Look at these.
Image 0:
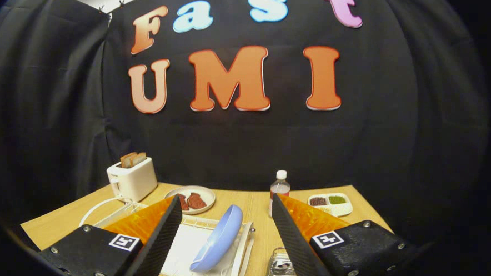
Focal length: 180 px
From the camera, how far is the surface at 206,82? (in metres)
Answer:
about 0.713 m
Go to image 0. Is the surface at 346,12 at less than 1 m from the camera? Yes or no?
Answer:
yes
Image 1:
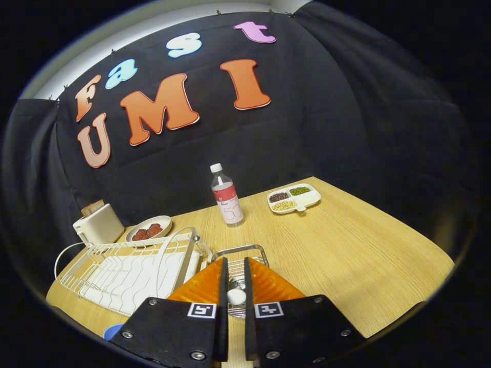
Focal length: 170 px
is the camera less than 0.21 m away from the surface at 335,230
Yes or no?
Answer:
no
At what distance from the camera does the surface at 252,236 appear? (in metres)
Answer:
about 0.363 m
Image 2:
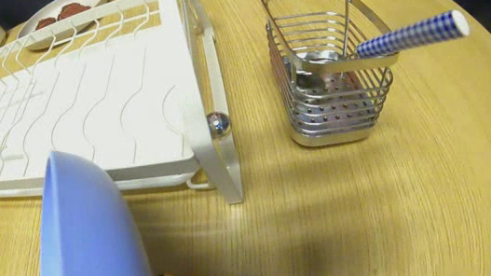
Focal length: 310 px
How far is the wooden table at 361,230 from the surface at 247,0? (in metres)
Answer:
about 0.339 m
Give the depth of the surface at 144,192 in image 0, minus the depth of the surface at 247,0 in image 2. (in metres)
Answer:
0.226 m
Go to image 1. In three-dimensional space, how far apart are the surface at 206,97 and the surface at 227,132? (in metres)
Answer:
about 0.192 m
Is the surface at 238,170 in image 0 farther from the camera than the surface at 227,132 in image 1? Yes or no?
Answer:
yes
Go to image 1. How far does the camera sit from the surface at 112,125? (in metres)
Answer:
about 0.558 m
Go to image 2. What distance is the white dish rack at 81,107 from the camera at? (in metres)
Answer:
about 0.297 m
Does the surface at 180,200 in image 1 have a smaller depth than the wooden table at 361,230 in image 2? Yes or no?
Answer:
no
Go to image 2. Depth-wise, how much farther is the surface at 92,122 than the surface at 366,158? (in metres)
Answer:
about 0.047 m
